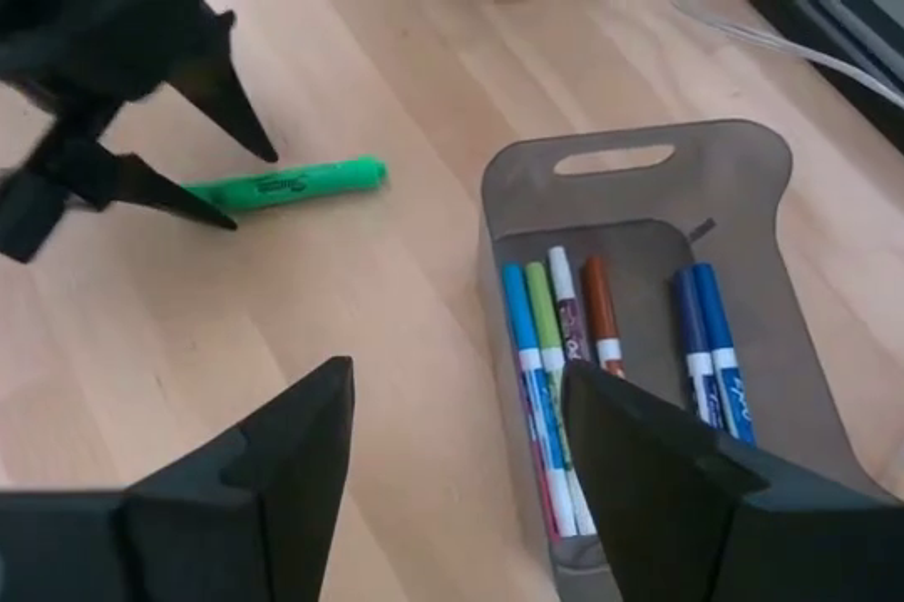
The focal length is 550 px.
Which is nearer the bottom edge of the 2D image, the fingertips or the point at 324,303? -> The fingertips.
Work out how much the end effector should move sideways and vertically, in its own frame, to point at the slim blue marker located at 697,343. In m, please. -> Right: 0.137 m, down: 0.062 m.
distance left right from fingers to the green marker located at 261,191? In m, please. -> Left: 0.092 m.
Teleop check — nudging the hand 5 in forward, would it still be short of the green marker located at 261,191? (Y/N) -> Y.
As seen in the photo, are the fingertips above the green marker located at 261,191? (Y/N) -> N.
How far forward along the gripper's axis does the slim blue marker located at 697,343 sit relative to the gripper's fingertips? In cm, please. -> 15.7 cm.
